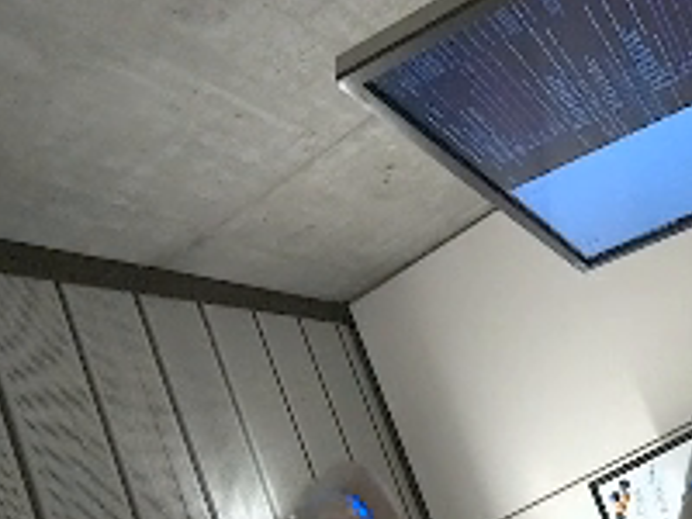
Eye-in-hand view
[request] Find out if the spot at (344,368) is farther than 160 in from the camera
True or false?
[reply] False
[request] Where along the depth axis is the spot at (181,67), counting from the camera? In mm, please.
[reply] 1701 mm
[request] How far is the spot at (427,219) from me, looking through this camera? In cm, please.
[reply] 253.5 cm
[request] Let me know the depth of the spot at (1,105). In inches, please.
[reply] 65.5 in
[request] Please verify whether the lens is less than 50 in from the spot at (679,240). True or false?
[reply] False
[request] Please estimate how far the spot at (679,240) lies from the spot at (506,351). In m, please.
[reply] 0.646 m
